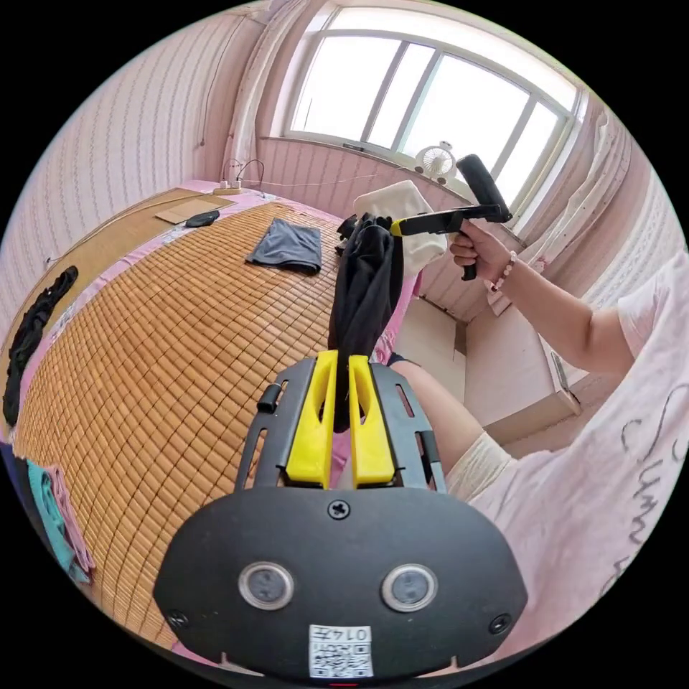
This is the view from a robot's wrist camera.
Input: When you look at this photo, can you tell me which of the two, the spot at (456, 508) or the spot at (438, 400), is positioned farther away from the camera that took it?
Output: The spot at (438, 400)
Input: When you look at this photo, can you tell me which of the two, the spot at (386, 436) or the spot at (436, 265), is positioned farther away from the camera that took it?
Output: The spot at (436, 265)
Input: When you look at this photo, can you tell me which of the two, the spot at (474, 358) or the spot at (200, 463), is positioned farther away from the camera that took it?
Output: The spot at (474, 358)
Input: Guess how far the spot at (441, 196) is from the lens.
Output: Roughly 117 cm
